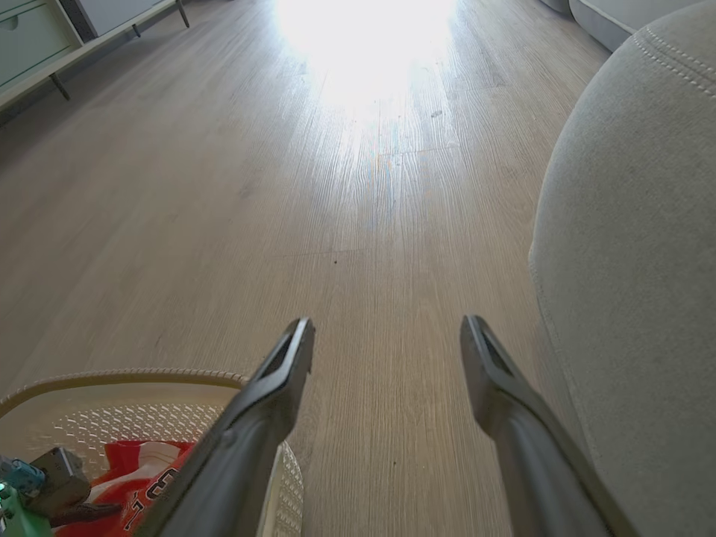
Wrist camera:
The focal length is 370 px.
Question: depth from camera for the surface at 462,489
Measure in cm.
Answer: Roughly 36.0 cm.

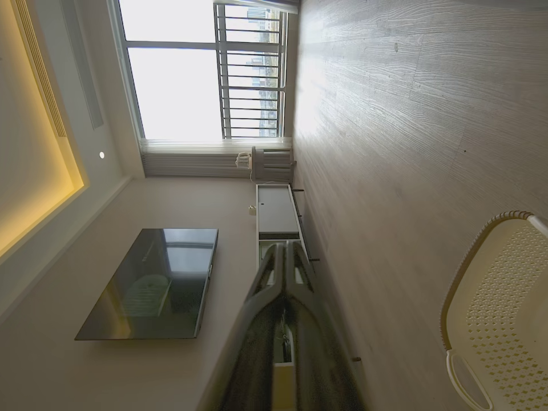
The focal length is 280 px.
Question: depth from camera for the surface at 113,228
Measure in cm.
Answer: Roughly 296.8 cm.

